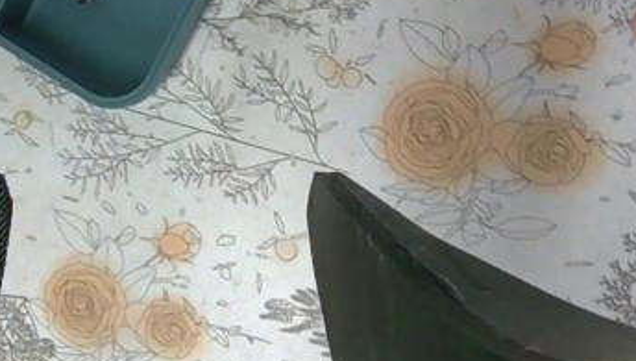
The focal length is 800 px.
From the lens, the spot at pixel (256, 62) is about 13in away.
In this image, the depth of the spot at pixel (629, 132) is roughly 12in.
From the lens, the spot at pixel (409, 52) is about 13in away.
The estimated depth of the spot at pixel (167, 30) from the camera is 13in.
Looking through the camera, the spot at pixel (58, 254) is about 14in away.
